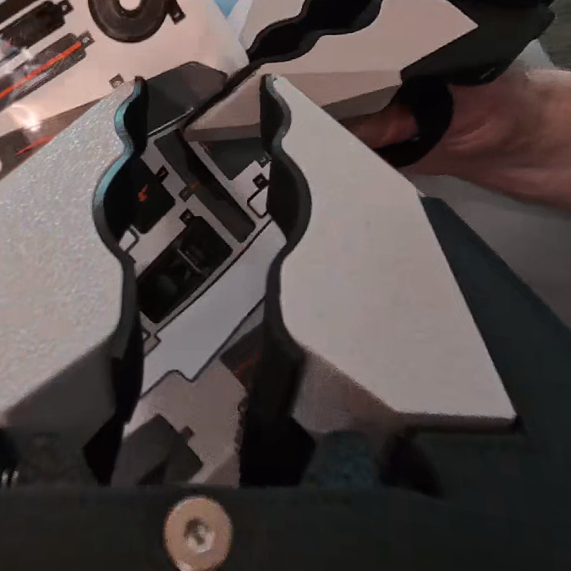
Now find how far the spot at pixel (49,279) is from the spot at pixel (276,393). (Unit: centimetres)
3.5 centimeters.
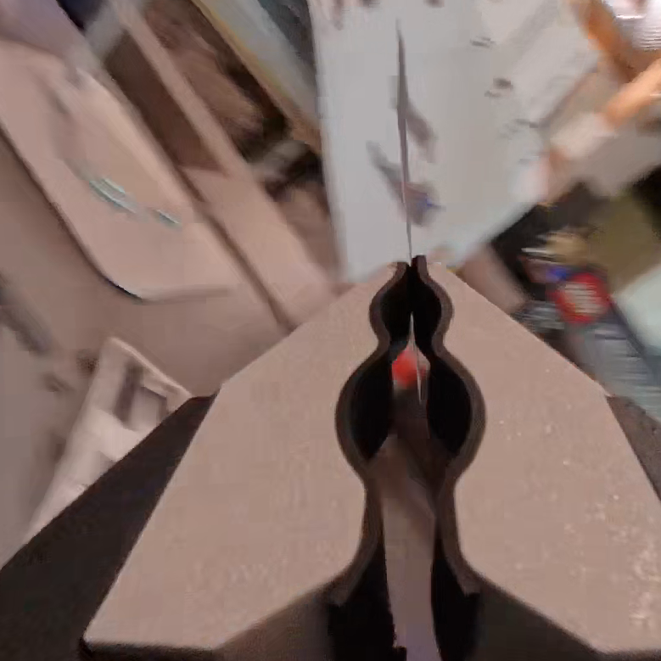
Now find how far the spot at pixel (207,411) is from the spot at pixel (512,496). (Unit: centimetres)
4.2 centimeters.
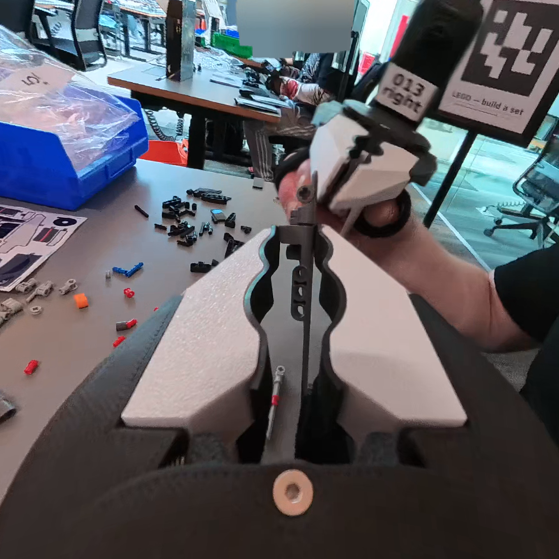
Now find how far the spot at pixel (307,451) is from the spot at pixel (395,17). (Unit: centimetres)
551.8 centimeters.
